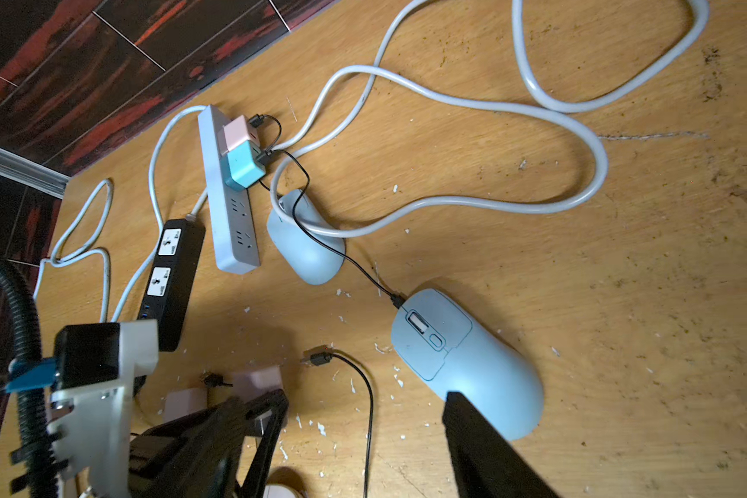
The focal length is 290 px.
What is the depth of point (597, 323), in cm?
19.7
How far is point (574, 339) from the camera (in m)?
0.200
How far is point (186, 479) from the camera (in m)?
0.061
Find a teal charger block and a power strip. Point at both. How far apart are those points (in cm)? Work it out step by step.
Teal charger block: at (246, 169), depth ~ 34.1 cm
Power strip: at (168, 288), depth ~ 36.2 cm
Offset across the image ~ 16.9 cm
Depth offset = 36.2 - 34.1 = 2.1 cm
Straight-line distance = sqrt(offset across the image**2 + depth offset**2) = sqrt(16.9**2 + 2.1**2) = 17.0 cm
